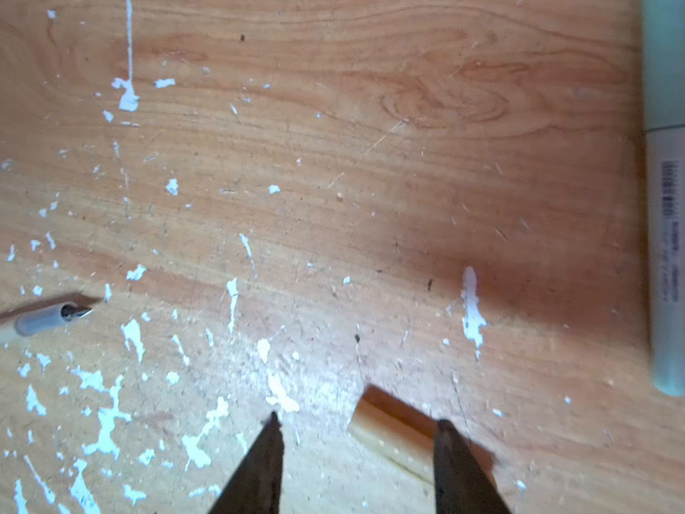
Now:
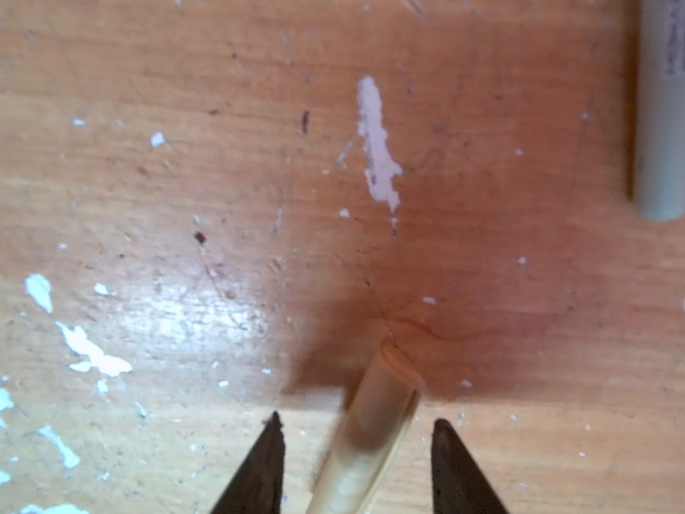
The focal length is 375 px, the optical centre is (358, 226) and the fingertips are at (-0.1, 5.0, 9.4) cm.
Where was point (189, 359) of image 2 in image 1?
[334, 412]
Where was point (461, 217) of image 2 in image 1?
[522, 360]
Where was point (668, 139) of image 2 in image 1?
[669, 340]
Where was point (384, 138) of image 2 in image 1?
[476, 302]
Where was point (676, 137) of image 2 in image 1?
[674, 340]
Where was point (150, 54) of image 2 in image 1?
[353, 237]
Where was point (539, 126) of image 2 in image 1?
[581, 312]
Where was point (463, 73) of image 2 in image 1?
[530, 273]
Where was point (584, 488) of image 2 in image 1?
out of view
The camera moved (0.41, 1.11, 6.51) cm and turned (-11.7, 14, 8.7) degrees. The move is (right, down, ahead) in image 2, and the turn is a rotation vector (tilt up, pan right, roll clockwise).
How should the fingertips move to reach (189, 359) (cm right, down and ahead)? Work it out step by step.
Match in image 1: (334, 412)
Lens distortion: small
With the camera's turn undone = (334, 412) rotated by (11.7, -14, -8.7) degrees = (267, 337)
Disparity in x = 267 − 189 = 78 px
Pixels from centre = 267 − 358 = -91 px
Depth = (focal length × move right − pixels from centre × move ahead) ÷ disparity = (375 × 0.41 − (-91) × 6.51) ÷ 78 = (153.75 − (-592.41)) ÷ 78 = 746.16 ÷ 78 = 9.6 cm
Right of the camera ≈ -4.3 cm
Down from the camera ≈ 3.2 cm
Offset = (right, down, depth) − fingertips = (-4.3, 3.2, 9.6) − (-0.1, 5.0, 9.4) = (-4.2, -1.8, 0.2) cm
Would closing now pinch that exact spot? maybe
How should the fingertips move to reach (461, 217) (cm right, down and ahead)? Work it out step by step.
Match in image 1: (522, 360)
Lens distortion: small, but non-square pixels can throw off triangulation
Estimated depth ≈ 9.2 cm
Right of the camera = (x − centre x) × depth ÷ focal length = (461 − 358) × 9.2 ÷ 375 = 2.5 cm
Down from the camera = (y − centre y) × depth ÷ focal length = (217 − 226) × 9.2 ÷ 375 = -0.2 cm
Offset = (right, down, depth) − fingertips = (2.5, -0.2, 9.2) − (-0.1, 5.0, 9.4) = (2.6, -5.2, -0.2) cm
Would closing now pinch that exact spot? no
